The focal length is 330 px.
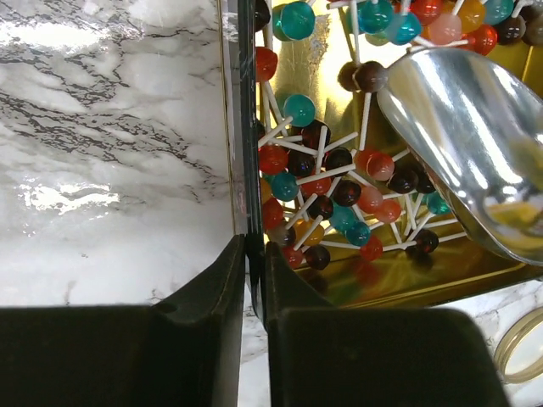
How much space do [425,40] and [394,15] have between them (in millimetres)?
22

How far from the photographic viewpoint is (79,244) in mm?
156

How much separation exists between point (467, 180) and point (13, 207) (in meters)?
0.200

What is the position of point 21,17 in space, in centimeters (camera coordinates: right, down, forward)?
(-9.0, -6.8, 11.8)

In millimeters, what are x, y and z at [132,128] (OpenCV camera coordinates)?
(-61, -34, 143)

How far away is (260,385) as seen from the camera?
0.212 feet

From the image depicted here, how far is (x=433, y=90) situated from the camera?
146mm

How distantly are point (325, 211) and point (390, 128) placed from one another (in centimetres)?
5.6

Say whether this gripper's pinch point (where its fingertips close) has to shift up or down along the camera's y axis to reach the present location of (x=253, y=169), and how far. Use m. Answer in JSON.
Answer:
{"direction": "up", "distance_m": 0.032}

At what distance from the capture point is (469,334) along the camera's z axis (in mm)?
33

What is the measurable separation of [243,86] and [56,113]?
84 mm

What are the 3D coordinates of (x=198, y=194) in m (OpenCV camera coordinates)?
(-0.037, -0.006, 0.163)

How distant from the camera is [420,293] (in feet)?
0.576

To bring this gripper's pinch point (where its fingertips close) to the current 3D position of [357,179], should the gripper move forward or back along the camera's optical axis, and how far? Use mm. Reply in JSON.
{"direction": "forward", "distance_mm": 25}

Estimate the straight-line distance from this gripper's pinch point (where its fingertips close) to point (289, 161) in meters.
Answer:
0.043

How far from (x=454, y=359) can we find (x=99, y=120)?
0.490 feet

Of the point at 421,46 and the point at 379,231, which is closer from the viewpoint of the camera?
the point at 421,46

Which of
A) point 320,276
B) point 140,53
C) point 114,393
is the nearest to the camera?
point 114,393

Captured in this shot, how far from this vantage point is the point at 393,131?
0.567 ft

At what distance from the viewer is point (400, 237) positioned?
0.198 meters

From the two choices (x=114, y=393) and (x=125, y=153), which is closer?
(x=114, y=393)

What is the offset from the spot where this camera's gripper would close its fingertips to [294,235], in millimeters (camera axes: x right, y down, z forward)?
(17, -5, 21)

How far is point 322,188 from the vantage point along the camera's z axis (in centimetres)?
16.4

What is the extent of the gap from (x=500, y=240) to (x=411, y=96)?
7.5 centimetres

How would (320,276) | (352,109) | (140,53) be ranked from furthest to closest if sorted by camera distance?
(320,276) > (352,109) > (140,53)

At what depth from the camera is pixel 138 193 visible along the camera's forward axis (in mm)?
155
